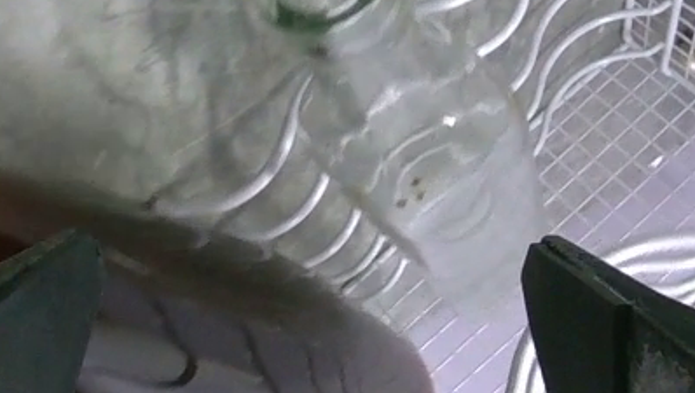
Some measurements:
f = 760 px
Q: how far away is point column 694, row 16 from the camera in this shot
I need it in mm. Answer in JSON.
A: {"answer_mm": 355}
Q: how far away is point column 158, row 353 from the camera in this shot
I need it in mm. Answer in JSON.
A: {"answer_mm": 190}
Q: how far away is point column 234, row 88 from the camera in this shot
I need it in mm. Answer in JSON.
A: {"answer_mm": 221}
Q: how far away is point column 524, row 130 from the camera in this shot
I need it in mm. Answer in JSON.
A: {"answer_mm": 223}
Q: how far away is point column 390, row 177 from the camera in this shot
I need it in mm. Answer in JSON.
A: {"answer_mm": 200}
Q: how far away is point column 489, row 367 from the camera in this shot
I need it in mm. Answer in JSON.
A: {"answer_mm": 447}
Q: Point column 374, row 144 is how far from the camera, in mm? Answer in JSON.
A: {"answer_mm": 192}
